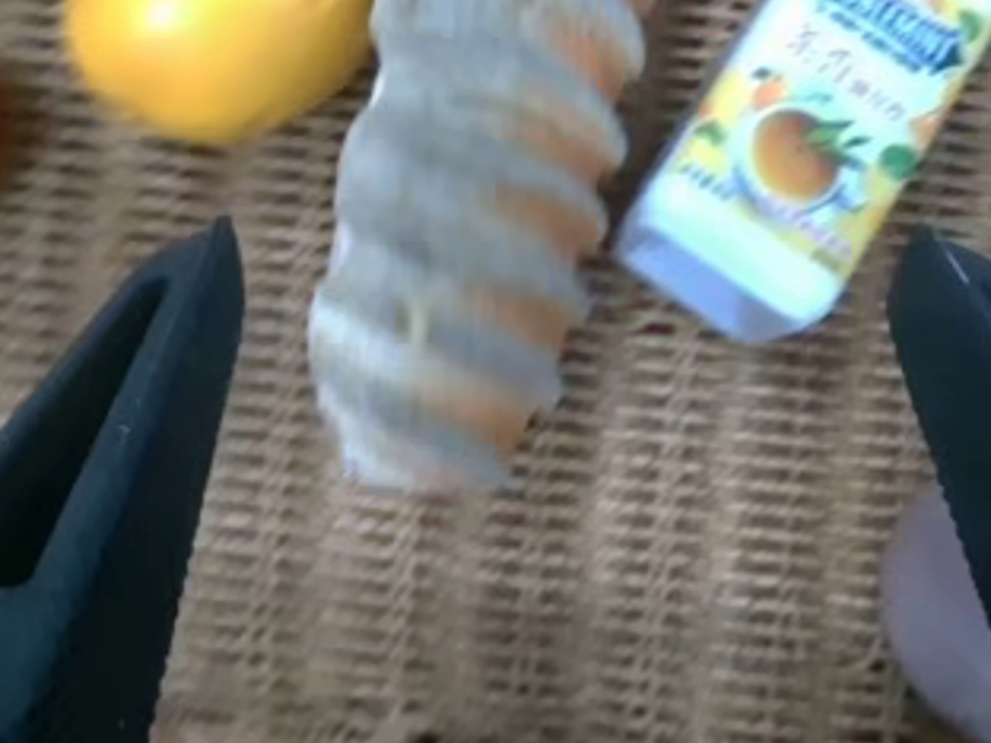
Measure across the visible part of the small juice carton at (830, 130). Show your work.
True size ≈ 4.1 cm
Endpoints: (721, 66), (910, 178)
Apparent size = sqrt((910 - 721)^2 + (178 - 66)^2) = 220 px
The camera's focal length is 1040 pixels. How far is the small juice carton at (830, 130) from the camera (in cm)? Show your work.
Distance from the camera = focal length * true size / apparent size = 1040 * 4.1 / 220 = 19.4 cm
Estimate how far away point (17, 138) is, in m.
0.228
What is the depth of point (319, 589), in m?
0.223
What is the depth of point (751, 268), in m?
0.193
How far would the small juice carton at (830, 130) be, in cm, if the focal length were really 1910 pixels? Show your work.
Distance from the camera = focal length * true size / apparent size = 1910 * 4.1 / 220 = 35.6 cm
